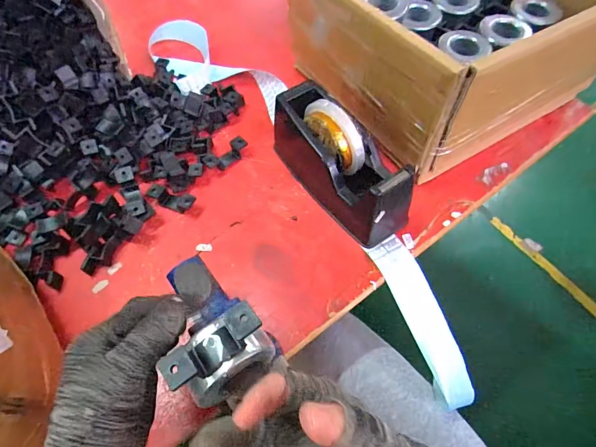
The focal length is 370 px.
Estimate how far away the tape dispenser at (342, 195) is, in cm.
44.5
